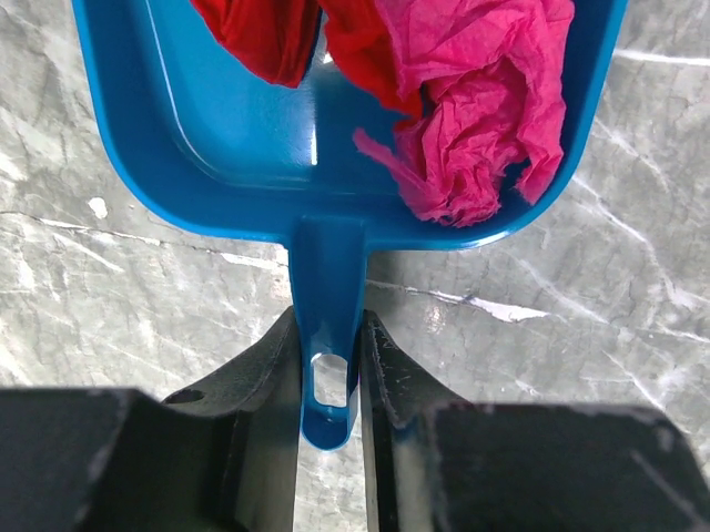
Q1. How far does pixel <407, 26> lie from the point of view of this shot? (in centimetres) Use a full sentence.
A1. Measured from the camera, pixel <407, 26> is 8.6 cm away.

Q2. Tell me the distance from the viewpoint to pixel <160, 197>. (in centimetres) Use a full sentence.
A2. Pixel <160, 197> sits 11.5 cm from the camera.

Q3. Could you estimate how far pixel <464, 407> is from the camera? (in centimetres) Use a full sentence.
A3. The distance between the lens and pixel <464, 407> is 3.5 cm.

Q4. Measure how far pixel <160, 197> and pixel <642, 184> are from each other. (in centimetres) Use a full sentence.
A4. The 3D distance between pixel <160, 197> and pixel <642, 184> comes to 13.6 cm.

Q5. How do pixel <647, 263> and pixel <385, 237> compare, which is closer to the camera? Use a full sentence.
A5. Of pixel <647, 263> and pixel <385, 237>, the shallower in depth is pixel <385, 237>.

Q6. how far pixel <595, 205> from pixel <407, 26>
(in centimetres) Use a full sentence.
A6. Taking depth into account, pixel <595, 205> and pixel <407, 26> are 8.1 cm apart.

Q7. Depth estimate for pixel <642, 184>, please. (in centimetres) Use a full sentence.
A7. The estimated depth of pixel <642, 184> from the camera is 12.6 cm.

Q8. From this vantage point, how far off is pixel <595, 205>? (in centimetres) Use a full sentence.
A8. The camera is separated from pixel <595, 205> by 12.9 cm.

